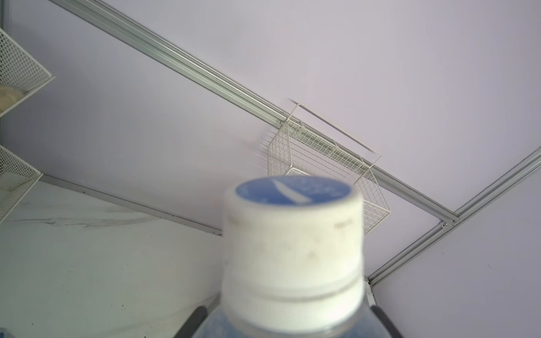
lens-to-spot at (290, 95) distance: 556 millimeters.
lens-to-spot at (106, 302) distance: 520 millimeters.
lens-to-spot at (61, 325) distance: 465 millimeters.
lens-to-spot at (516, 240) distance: 681 millimeters.
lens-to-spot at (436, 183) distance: 738 millimeters.
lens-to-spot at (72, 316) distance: 480 millimeters.
